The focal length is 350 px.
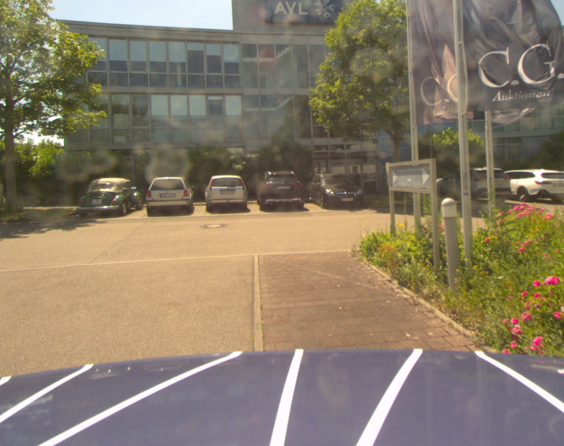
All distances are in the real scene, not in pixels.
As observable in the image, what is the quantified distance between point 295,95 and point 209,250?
18415 mm

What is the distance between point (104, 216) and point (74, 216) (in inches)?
42.7

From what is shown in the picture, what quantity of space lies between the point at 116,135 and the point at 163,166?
5.37m

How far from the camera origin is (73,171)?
18604mm

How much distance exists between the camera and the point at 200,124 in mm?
23257

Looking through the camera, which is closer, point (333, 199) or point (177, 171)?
point (333, 199)

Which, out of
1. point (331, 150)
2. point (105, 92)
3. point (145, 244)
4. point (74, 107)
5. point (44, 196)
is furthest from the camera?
point (331, 150)

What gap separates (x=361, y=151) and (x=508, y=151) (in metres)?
11.0

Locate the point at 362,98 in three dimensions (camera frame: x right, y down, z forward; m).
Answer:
(4.04, -6.21, 16.74)

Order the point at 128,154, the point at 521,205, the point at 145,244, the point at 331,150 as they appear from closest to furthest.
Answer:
1. the point at 145,244
2. the point at 521,205
3. the point at 128,154
4. the point at 331,150

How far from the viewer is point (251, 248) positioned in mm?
8464

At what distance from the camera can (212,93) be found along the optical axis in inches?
900

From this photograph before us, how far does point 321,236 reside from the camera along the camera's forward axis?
9670 millimetres

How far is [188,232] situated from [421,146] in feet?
55.9

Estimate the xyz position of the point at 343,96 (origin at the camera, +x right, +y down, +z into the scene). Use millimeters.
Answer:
(2787, -5733, 15287)

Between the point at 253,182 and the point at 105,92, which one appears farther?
the point at 105,92

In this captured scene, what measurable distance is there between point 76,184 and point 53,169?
1.36 meters

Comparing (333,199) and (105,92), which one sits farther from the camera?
(105,92)

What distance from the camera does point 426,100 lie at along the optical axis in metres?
5.56

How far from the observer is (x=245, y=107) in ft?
79.0

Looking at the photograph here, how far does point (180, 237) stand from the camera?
10.00 metres

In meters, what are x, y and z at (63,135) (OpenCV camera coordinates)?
(-10.04, -4.04, 16.28)

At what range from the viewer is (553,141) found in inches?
857
